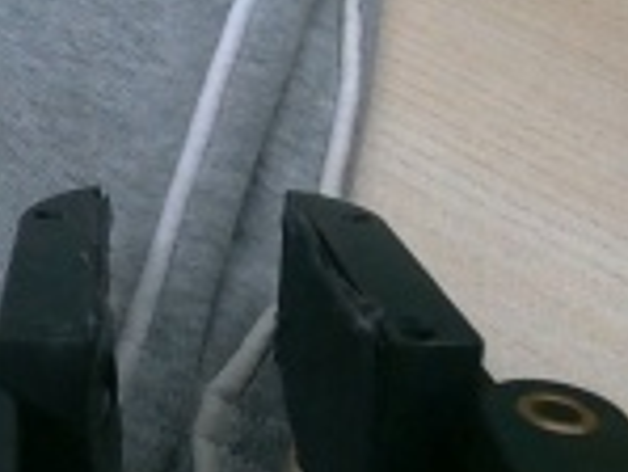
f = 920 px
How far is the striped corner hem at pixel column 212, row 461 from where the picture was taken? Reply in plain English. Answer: It's about 9.5 cm away.
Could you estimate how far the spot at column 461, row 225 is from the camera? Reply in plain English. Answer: 13.5 cm or so.
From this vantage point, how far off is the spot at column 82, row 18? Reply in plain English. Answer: That's 13.7 cm.
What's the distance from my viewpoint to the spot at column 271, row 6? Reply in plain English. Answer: Depth: 14.3 cm.
